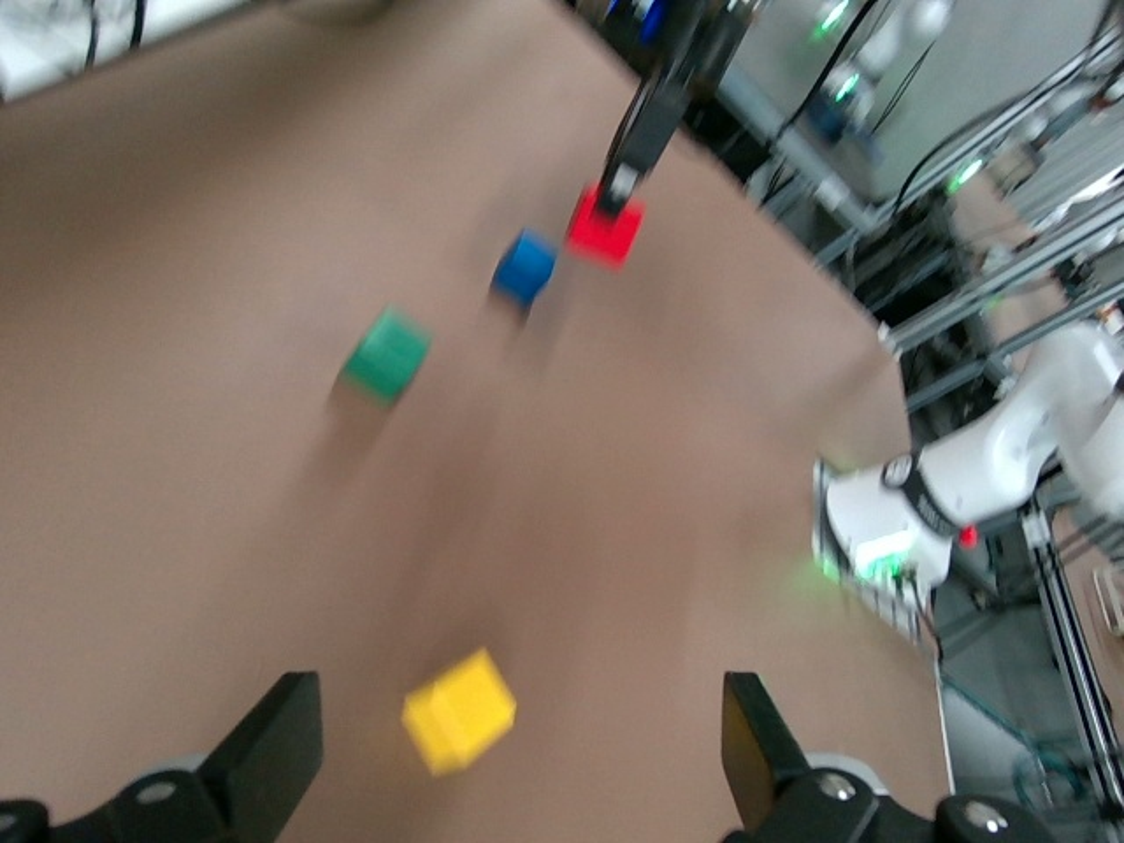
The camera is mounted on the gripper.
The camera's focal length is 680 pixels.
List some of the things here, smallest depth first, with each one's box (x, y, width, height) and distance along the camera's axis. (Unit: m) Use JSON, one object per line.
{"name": "yellow cube", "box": [402, 648, 114, 128], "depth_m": 0.452}
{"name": "green cube", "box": [344, 307, 88, 97], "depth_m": 0.560}
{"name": "blue cube", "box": [494, 230, 63, 79], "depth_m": 0.744}

